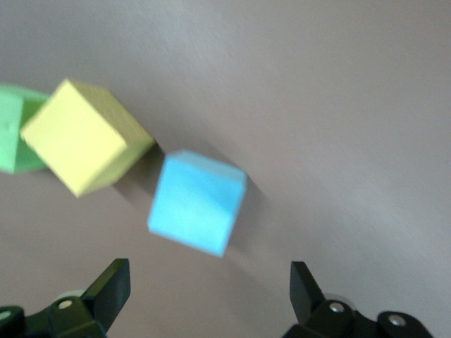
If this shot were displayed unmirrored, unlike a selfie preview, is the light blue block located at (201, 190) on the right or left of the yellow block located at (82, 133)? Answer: right
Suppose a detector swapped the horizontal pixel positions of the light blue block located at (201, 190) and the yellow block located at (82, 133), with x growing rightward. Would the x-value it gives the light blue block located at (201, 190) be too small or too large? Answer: too small
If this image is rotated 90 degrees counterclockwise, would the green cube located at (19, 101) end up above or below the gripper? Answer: below
